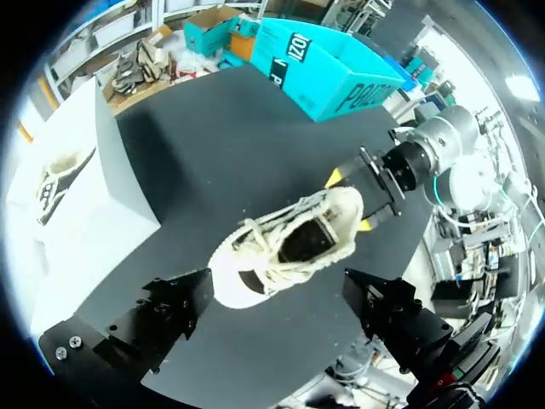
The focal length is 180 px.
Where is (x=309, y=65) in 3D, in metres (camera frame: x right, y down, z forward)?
(0.063, -0.282, 0.266)

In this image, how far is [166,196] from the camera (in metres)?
0.240

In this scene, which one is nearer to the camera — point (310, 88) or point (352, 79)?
point (352, 79)

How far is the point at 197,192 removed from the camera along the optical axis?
258mm

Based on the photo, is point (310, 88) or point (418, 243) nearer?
point (310, 88)

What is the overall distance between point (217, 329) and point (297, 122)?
0.419m

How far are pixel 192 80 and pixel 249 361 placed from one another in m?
0.578

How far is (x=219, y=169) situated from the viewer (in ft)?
0.916

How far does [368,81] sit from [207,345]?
23.15 inches

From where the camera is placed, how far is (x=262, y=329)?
233 mm

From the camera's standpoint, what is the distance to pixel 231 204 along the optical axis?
0.888 ft

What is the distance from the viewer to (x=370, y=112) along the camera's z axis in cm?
49.9

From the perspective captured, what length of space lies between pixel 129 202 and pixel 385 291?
245 millimetres

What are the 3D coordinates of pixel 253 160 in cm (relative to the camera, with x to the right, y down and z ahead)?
(-4.1, -8.4, 30.2)

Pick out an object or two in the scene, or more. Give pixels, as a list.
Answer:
- shoe (285, 247)

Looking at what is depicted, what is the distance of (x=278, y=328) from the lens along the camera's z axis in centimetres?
24.1

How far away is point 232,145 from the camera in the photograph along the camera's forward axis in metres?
0.298

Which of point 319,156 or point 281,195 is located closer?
point 281,195
